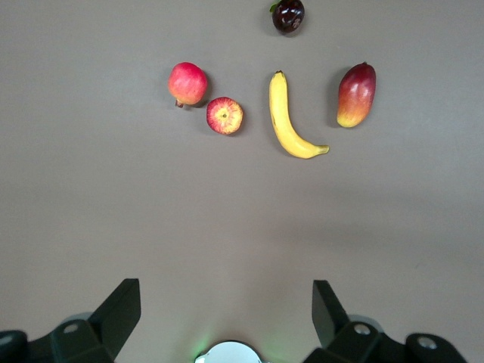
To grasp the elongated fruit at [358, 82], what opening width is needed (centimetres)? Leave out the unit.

6.5

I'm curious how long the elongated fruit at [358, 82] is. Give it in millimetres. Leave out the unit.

114

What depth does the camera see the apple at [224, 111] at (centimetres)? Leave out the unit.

56.3

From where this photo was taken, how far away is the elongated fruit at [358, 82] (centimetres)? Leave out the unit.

54.3

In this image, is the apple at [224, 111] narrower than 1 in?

no

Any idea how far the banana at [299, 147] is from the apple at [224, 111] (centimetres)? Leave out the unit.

16.8

